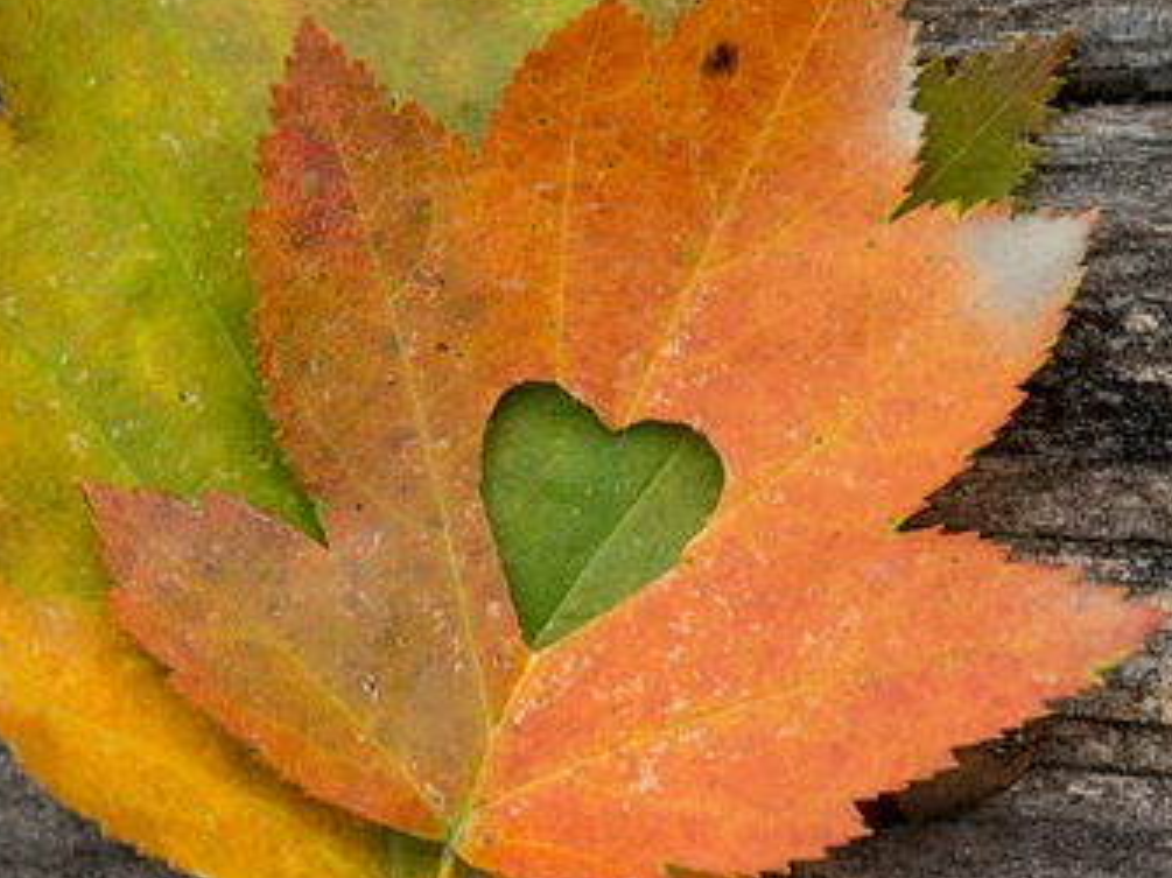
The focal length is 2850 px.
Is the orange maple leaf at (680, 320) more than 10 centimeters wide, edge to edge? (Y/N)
N
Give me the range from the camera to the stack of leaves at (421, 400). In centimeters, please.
24.5 centimeters
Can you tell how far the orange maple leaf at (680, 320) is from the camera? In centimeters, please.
24.2 centimeters
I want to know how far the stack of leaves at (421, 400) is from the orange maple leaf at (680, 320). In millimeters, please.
23 millimeters
